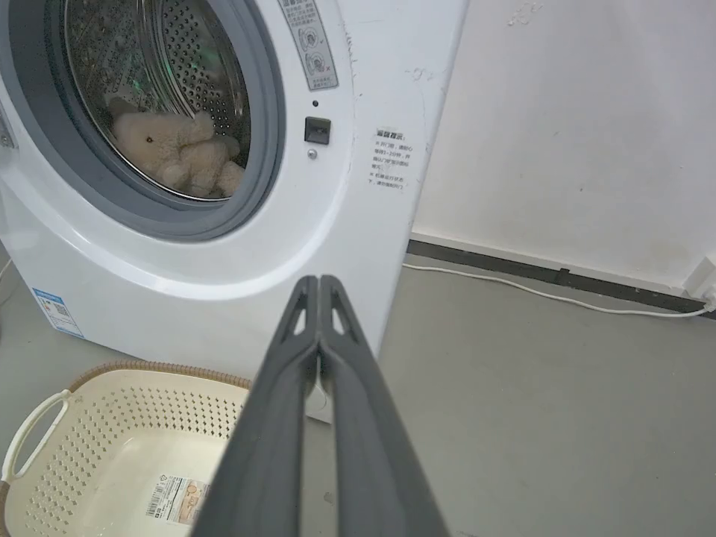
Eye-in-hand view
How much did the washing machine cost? Can't tell from the photo
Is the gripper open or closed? Closed, fingertips together
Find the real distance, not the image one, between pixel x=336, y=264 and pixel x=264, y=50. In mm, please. Approximately 202 millimetres.
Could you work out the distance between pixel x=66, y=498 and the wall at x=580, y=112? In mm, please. Approximately 1047 millimetres.
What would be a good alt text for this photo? A robot gripper points toward a white front-loading washing machine with a plush toy inside and a cream basket on the floor in front.
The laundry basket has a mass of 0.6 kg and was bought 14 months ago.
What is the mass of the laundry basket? 0.6 kg
